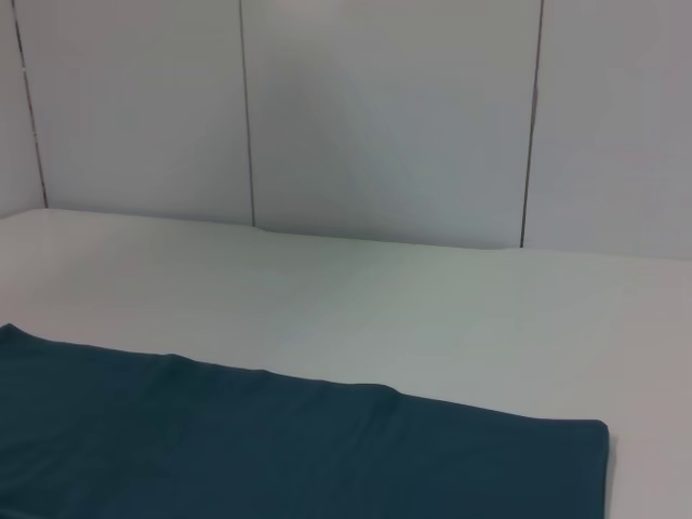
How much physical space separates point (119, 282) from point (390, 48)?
17.00 inches

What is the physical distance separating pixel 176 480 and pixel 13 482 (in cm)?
10.2

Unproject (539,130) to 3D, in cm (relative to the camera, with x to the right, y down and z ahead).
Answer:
(22.6, -16.0, 80.0)

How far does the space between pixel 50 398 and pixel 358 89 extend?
0.530 m

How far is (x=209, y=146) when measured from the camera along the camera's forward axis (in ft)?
3.099

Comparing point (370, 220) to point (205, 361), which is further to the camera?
point (370, 220)

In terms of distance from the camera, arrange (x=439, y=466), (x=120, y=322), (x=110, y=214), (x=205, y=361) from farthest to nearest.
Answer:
(x=110, y=214)
(x=120, y=322)
(x=205, y=361)
(x=439, y=466)

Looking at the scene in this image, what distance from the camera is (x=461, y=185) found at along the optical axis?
0.848 m

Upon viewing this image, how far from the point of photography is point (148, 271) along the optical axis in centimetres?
78.4

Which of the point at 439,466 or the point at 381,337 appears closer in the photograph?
the point at 439,466

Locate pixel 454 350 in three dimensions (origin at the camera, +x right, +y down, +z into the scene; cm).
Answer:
(9.1, 7.9, 58.2)

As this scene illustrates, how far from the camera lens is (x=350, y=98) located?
855mm

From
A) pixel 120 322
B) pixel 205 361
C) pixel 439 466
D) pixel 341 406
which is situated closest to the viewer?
pixel 439 466

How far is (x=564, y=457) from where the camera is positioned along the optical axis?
1.414ft

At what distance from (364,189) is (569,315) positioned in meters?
0.343

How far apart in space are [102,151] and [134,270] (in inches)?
12.27

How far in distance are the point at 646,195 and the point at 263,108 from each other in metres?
0.503

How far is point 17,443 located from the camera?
451 millimetres

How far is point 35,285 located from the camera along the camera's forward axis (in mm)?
739

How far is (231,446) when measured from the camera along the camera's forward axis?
0.448 m

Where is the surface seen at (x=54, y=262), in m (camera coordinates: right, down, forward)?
(-0.368, 0.000, 0.815)

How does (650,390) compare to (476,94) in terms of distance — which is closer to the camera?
(650,390)

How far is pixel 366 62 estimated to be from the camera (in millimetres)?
833
